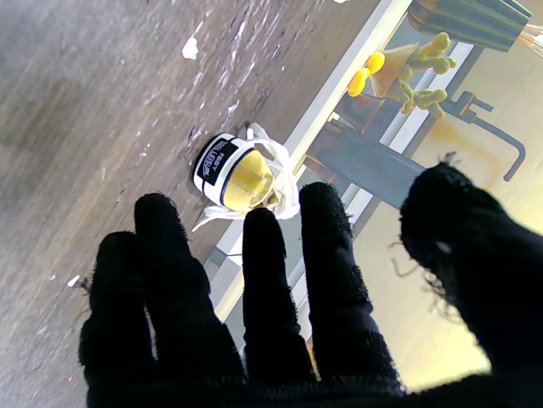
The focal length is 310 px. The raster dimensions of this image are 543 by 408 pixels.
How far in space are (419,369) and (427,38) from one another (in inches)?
22.71

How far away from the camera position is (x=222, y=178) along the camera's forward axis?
286 mm

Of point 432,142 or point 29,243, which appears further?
point 432,142

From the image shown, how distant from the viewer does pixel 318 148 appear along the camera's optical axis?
0.581m

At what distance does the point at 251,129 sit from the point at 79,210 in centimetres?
22.2

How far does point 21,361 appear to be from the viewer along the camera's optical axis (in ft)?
0.699

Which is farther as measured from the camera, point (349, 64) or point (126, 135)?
point (349, 64)

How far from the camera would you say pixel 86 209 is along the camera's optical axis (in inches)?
7.18

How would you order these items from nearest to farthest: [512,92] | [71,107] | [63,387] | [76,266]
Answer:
[71,107] → [76,266] → [63,387] → [512,92]

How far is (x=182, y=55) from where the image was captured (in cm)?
18.2

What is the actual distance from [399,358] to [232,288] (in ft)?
1.050

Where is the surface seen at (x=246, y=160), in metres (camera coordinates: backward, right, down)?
(-0.285, -0.023, -0.040)

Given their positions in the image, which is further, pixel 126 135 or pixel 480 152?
pixel 480 152

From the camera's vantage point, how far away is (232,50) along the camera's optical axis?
23.0 centimetres

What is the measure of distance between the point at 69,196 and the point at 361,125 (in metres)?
0.511

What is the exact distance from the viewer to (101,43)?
4.94 inches

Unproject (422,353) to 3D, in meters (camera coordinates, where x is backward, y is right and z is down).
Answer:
(-0.546, 0.261, 0.259)

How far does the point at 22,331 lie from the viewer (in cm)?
19.3

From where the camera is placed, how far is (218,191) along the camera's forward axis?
294 millimetres

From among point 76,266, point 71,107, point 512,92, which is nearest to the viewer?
point 71,107

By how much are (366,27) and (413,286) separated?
0.466 metres

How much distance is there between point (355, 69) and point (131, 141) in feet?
1.642

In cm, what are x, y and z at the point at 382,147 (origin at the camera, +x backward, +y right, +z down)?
(-56.5, 19.7, -10.0)
